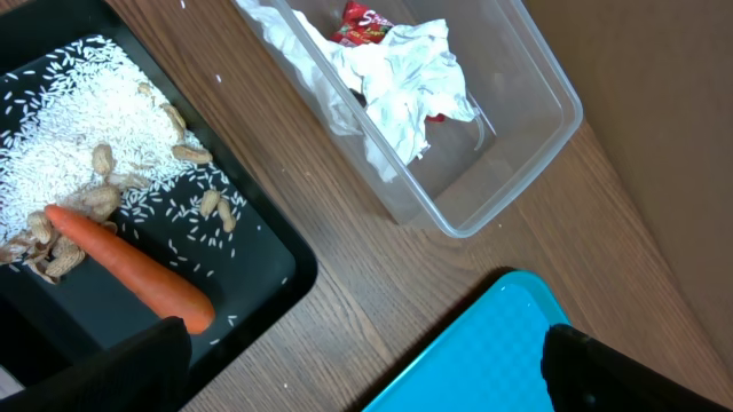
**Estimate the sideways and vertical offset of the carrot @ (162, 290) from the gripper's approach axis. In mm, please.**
146 mm left; 96 mm down.

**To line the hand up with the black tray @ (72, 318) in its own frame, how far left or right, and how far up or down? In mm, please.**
212 mm left; 116 mm down.

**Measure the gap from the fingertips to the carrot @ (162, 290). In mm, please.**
About 224 mm.

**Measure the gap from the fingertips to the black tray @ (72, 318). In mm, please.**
About 275 mm.

